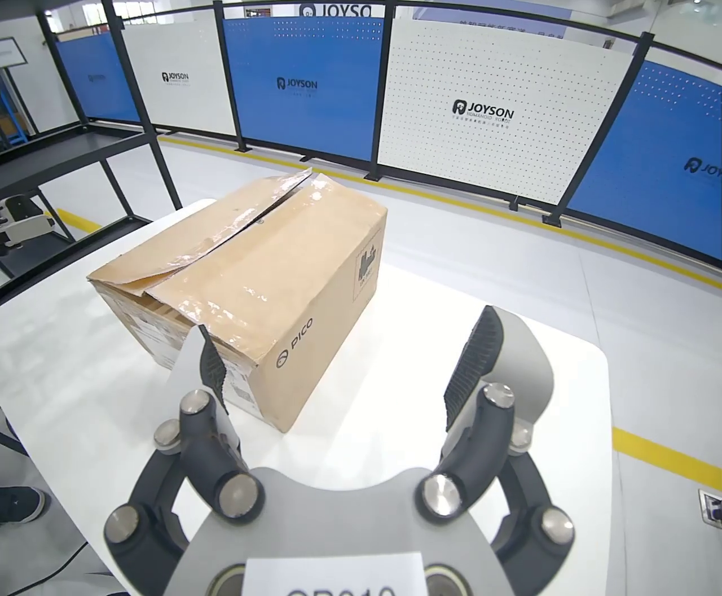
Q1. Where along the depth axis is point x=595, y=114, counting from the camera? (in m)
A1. 1.520 meters

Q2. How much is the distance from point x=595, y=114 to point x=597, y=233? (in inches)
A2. 33.4 inches

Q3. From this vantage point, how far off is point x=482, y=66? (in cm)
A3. 161.9 centimeters

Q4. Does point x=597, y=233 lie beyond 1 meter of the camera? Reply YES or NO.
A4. YES

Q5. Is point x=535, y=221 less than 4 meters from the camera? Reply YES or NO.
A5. YES

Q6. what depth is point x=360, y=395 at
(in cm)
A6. 38.6 centimeters

